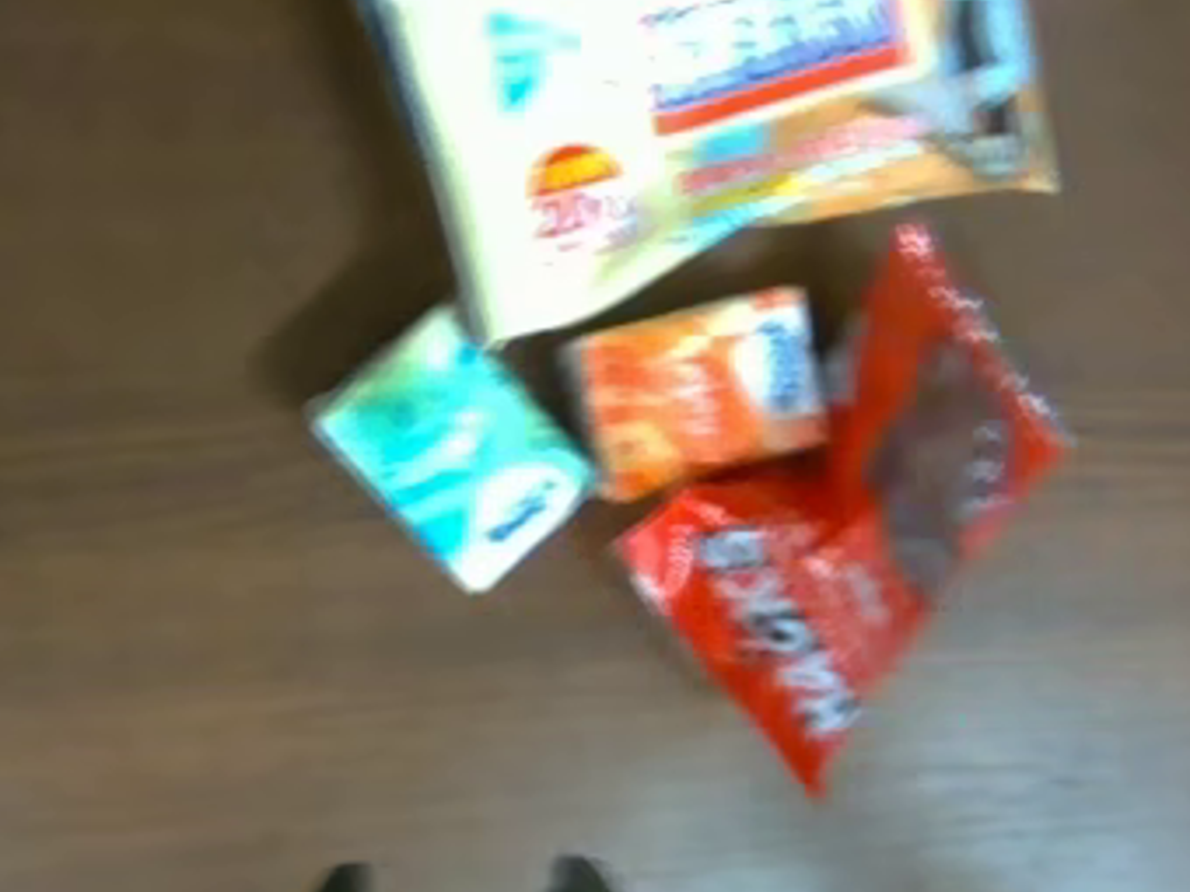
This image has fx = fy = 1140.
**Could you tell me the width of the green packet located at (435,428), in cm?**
Around 7.5 cm, I'd say.

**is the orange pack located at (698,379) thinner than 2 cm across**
no

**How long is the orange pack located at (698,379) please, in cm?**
Around 7.7 cm, longest side.

